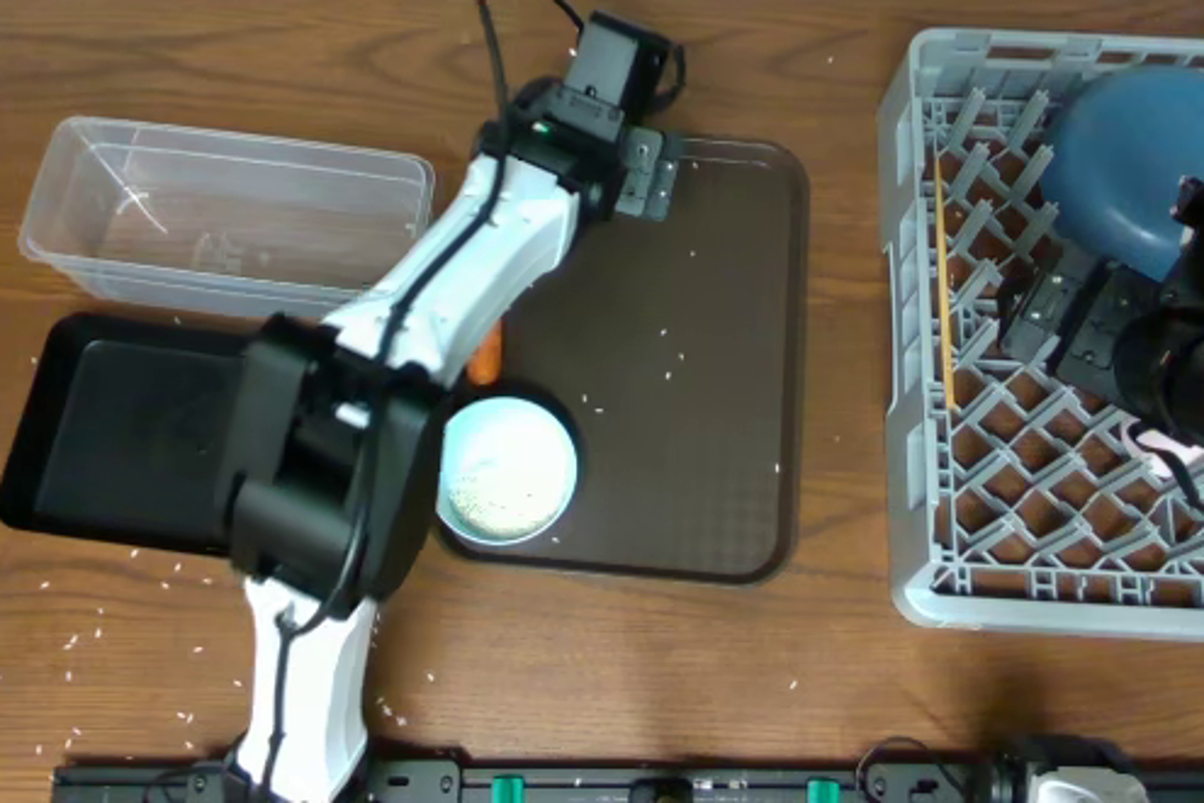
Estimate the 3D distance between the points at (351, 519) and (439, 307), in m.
0.110
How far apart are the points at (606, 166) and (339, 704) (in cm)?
34.9
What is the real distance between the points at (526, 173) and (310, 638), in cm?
27.4
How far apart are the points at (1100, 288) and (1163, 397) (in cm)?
6.9
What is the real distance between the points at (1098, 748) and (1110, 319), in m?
0.303
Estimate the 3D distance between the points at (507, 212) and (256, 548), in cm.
21.5
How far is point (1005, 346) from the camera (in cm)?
59.7
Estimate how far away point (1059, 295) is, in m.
0.584
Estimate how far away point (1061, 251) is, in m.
0.579
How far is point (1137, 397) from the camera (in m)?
0.548
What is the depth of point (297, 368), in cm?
49.6
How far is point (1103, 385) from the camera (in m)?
0.575
